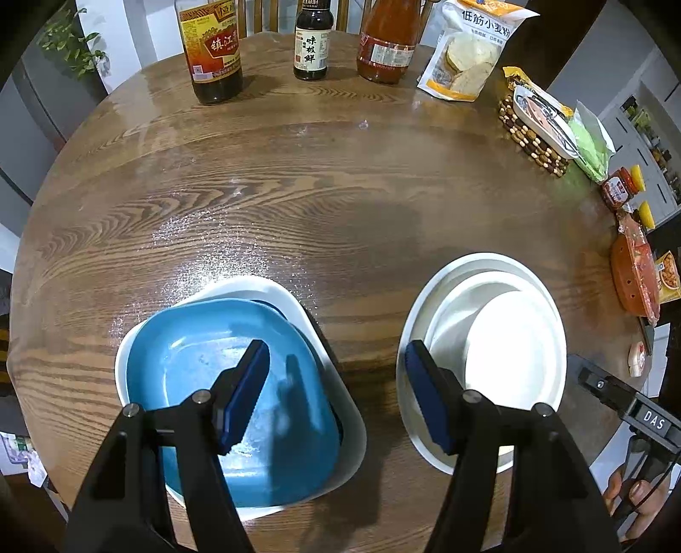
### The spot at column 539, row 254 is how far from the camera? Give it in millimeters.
It's 226 millimeters away.

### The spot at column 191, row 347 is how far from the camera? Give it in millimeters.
It's 143 millimeters away.

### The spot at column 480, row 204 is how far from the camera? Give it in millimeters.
It's 231 millimeters away.

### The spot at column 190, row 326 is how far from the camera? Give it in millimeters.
It's 141 millimeters away.

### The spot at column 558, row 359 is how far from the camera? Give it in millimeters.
It's 111 millimeters away.

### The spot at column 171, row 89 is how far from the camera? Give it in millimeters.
It's 242 millimeters away.

